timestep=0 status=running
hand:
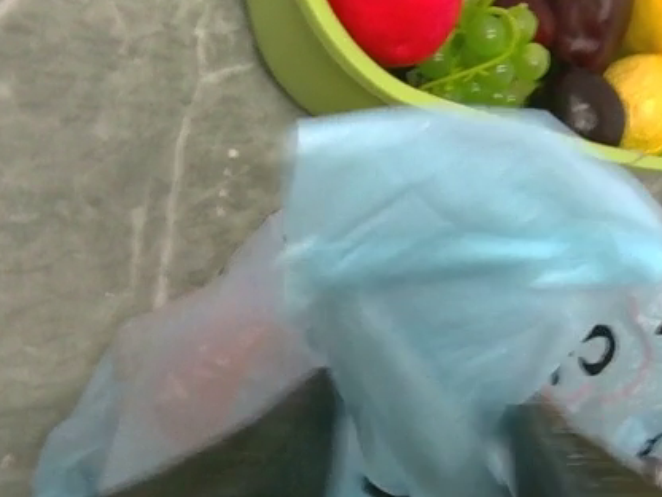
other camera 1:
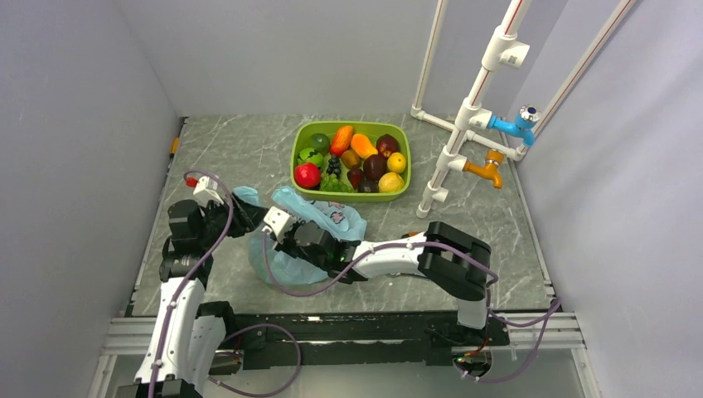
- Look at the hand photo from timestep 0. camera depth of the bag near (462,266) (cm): 11.7
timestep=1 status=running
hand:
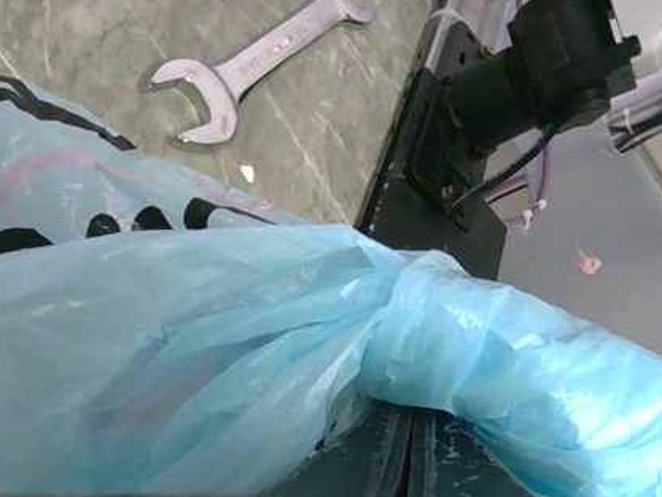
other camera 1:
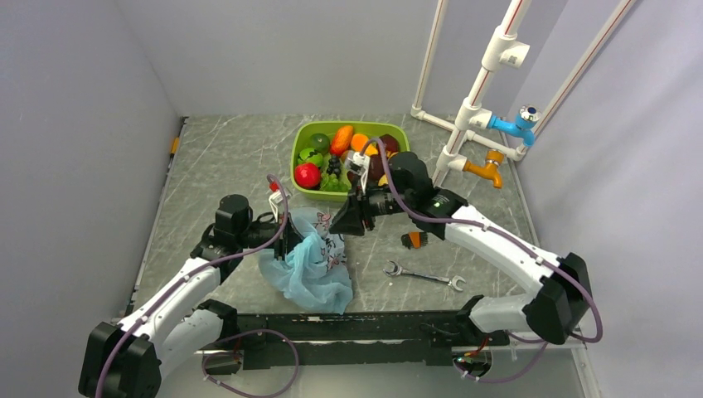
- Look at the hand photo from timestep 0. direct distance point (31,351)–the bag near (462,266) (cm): 20.2
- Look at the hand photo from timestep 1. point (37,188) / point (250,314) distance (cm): 8.1
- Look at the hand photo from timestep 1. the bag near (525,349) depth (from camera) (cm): 9.7
